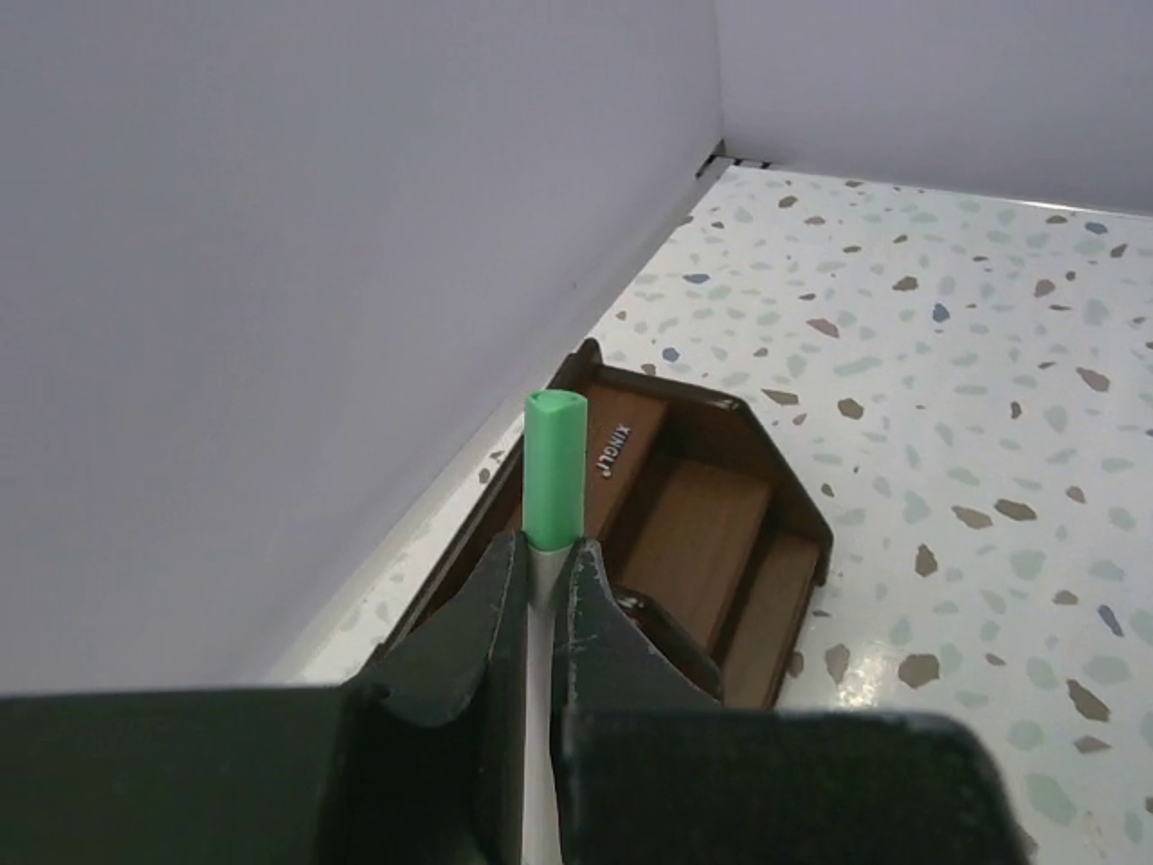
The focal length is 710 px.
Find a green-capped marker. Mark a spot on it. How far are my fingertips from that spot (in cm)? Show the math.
Where the fingertips would meet: at (549, 554), depth ≈ 14.8 cm
Green-capped marker: at (553, 413), depth ≈ 12.5 cm
Forward = object depth − fingertip depth = 12.5 − 14.8 = -2.3 cm
Right of the fingertips ≈ 0.2 cm
Down from the fingertips ≈ -2.9 cm
Distance = √(forward² + right² + down²) = √((-2.3)² + 0.2² + (-2.9)²) = 3.7 cm
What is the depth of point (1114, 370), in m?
0.431
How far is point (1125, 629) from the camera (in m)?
0.334
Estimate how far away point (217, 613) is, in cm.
39.7
